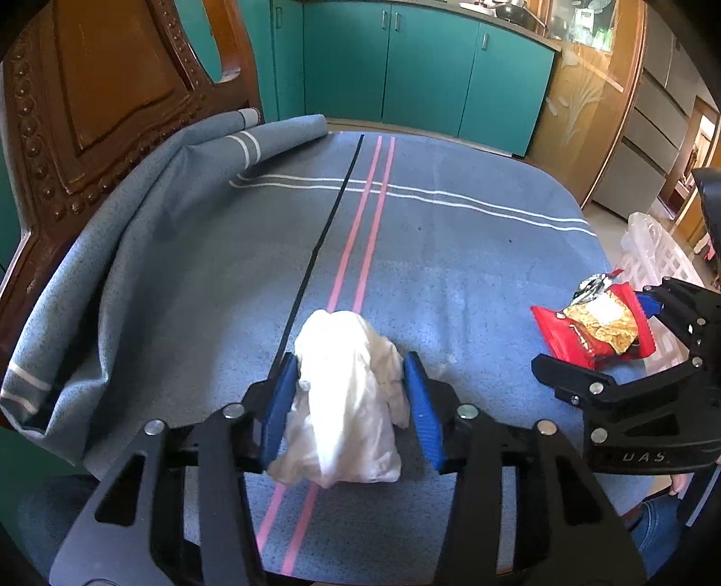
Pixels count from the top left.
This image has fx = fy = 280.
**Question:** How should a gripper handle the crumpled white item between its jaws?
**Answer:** Hold it with a light, steady grip, since it looks soft and could tear if pulled hard.

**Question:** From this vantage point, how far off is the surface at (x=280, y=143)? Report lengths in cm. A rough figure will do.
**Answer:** Approx. 23 cm

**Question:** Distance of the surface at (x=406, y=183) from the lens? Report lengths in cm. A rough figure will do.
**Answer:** Approx. 23 cm

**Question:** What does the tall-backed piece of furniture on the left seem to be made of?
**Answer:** It seems to be made of dark, carved wood.

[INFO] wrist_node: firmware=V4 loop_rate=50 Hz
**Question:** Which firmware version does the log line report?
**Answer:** The log line reports firmware version V4.

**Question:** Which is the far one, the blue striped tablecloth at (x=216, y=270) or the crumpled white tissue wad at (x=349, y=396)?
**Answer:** The blue striped tablecloth

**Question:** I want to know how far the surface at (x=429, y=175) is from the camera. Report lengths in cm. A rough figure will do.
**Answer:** Approx. 24 cm

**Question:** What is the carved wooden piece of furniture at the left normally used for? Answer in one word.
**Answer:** Sitting

